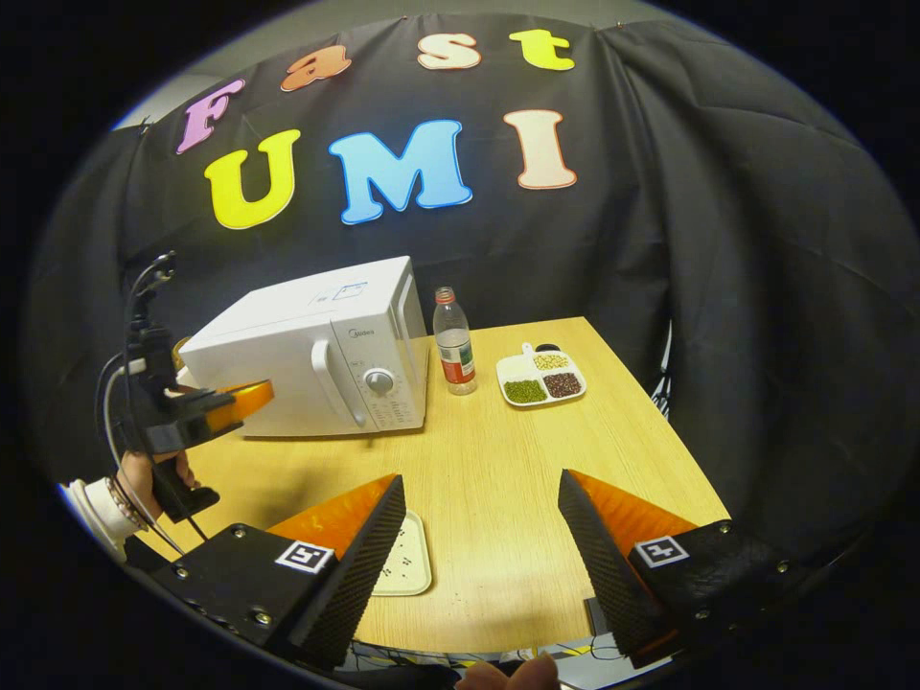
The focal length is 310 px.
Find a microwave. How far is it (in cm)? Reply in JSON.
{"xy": [320, 333], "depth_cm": 37.4}
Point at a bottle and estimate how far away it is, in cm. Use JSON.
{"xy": [452, 338], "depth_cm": 51.1}
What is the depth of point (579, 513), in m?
0.108
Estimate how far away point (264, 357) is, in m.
0.380
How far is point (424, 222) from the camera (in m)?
0.691
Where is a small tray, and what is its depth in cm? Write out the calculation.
Pixel: (517, 367)
Edges: (498, 379), (577, 367)
Size in pixels = √((577 − 498)² + (379 − 367)²) = 80 px
Actual size ≈ 15.7 cm
Distance = focal length × actual size ÷ size in pixels = 310 × 15.7 ÷ 80 = 60.8 cm
